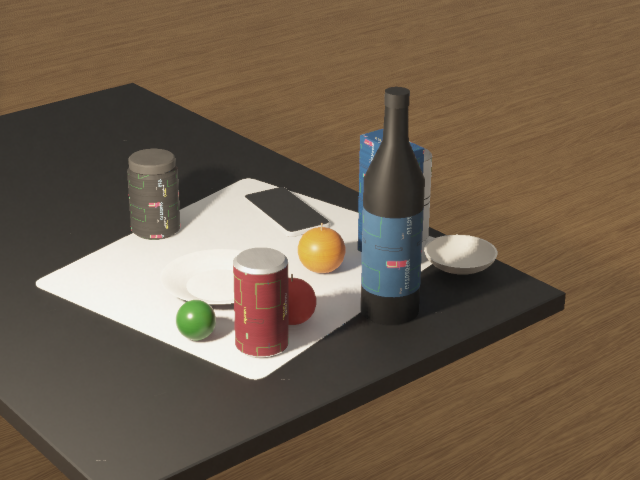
How far away from the viewer does the phone @ (285, 211) sit, in meters? 1.93 m
The ball @ (195, 319) vs the jar @ (153, 194), which is nearer the lens? the ball
Which of the bowl @ (460, 254) or the spot at (289, 75) is the shorter distance from the camera? the bowl @ (460, 254)
The spot at (62, 424) or the spot at (193, 267): which one is nearer the camera? the spot at (62, 424)
The spot at (138, 167) is it farther from camera than the spot at (387, 121)? yes
Quick sanity check: the spot at (557, 307) more than 3 m out from the camera? no
How long would a straight line from the bowl @ (460, 254) to the ball @ (195, 319) be, in meters? 0.43 m
Tell me how far into the scene the spot at (427, 250) sits, measured from the camera. Report lengths in meters. 1.79 m
